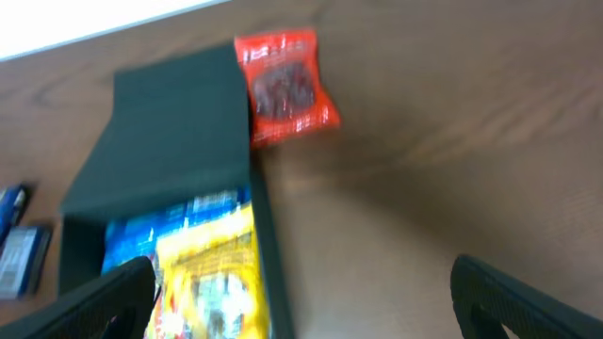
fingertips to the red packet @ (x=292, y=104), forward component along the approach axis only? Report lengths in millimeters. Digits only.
304

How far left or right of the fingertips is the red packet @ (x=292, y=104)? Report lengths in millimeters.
left by 10

